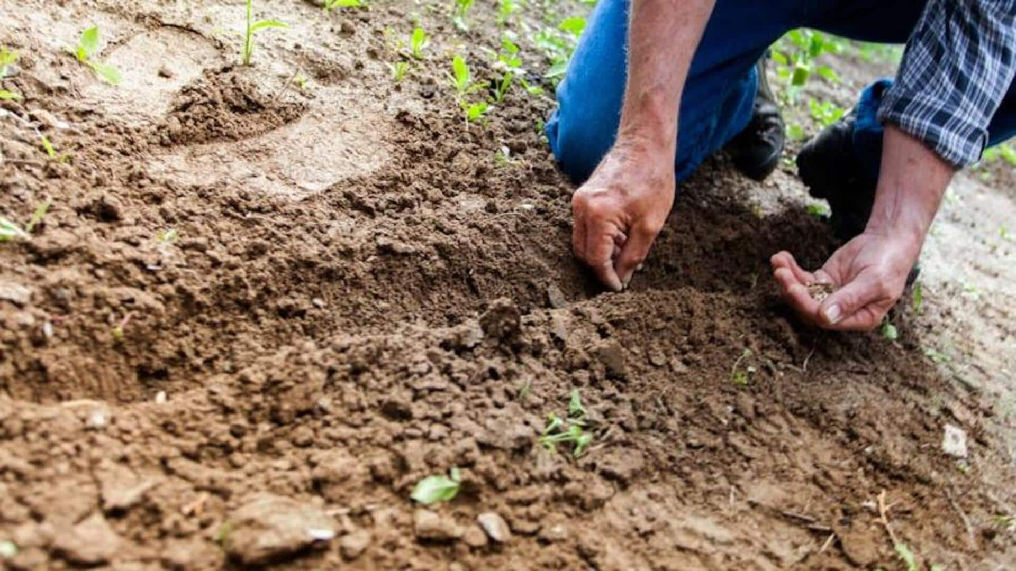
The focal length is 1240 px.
<question>Which is at less depth: the small green sprout at 568,428 or the rock in soil at 274,530? Answer in a sentence.</question>
<answer>Of the rock in soil at 274,530 and the small green sprout at 568,428, the one nearer the lens is the rock in soil.</answer>
<question>Is the camera more than 280 cm away from the shirt cuff at 935,125? Return a boolean.</question>
<answer>false</answer>
<question>What's the z-distance of the black shoe at 840,180 from the camera? Answer in a sentence.</question>
<answer>Along the camera's viewing axis, the black shoe at 840,180 is 165 cm out.</answer>
